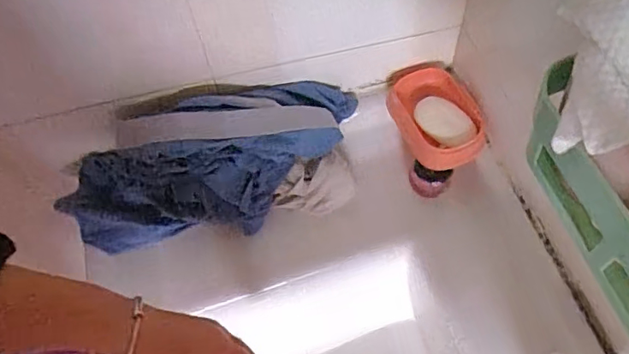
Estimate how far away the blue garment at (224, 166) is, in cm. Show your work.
Opposite edges: (54, 206), (356, 99)
Actual size ~ 34.7 cm
Apparent size = sqrt((356 - 54)**2 + (206 - 99)**2) = 320 px
Focal length ~ 520 px
Depth = focal length * actual size / apparent size = 520 * 34.7 / 320 = 56.4 cm
